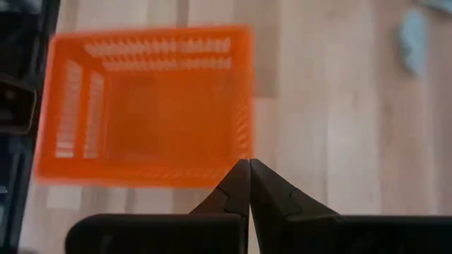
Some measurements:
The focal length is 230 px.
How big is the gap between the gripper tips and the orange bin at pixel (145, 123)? 13.6 centimetres
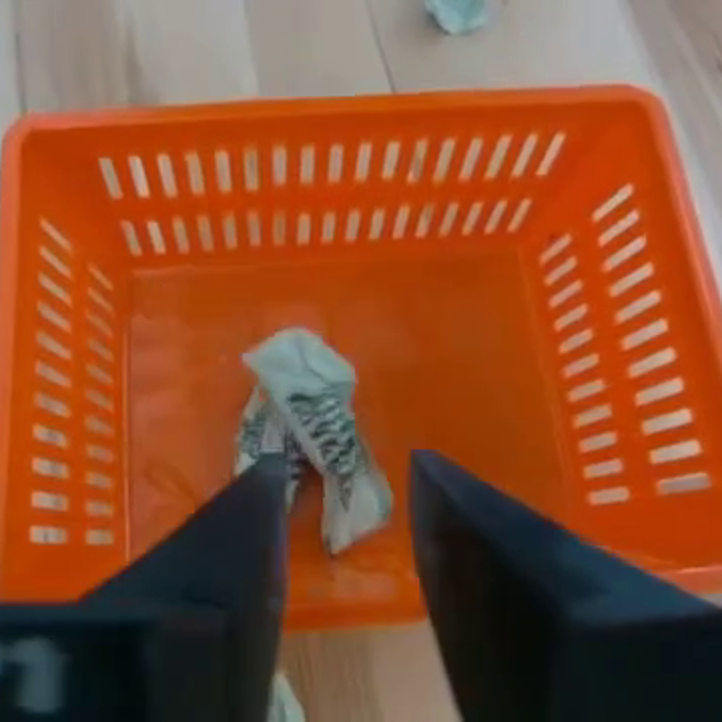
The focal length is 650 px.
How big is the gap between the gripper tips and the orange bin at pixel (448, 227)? 10.6 centimetres
